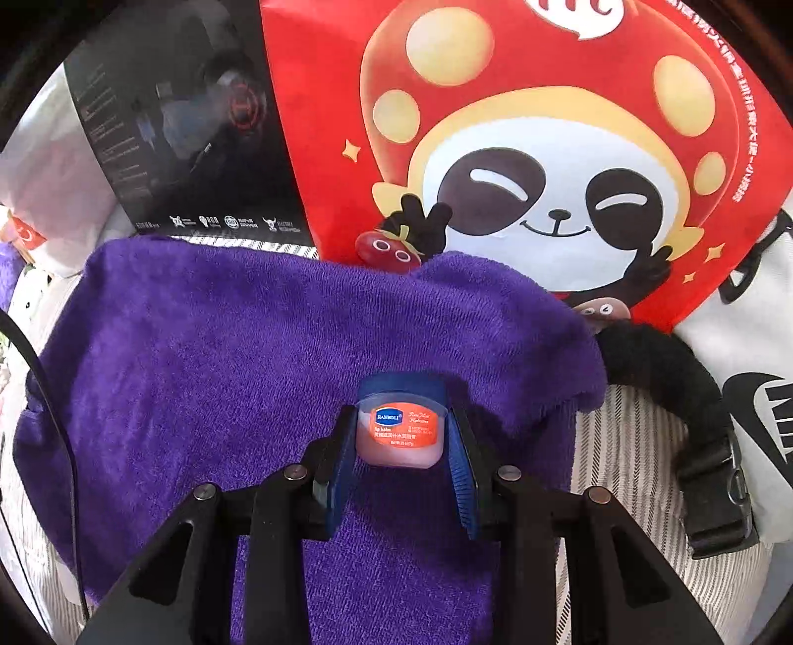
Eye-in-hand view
Suppose two grippers wait at opposite side edges of the image. Which one, left or right, has the shorter reach to the purple towel located at (191, 363)?
A: left B: right
A
Which side should I shove the purple towel located at (191, 363) from, left or right, so it slides out of the frame across the closer side edge?
A: left B: right
B
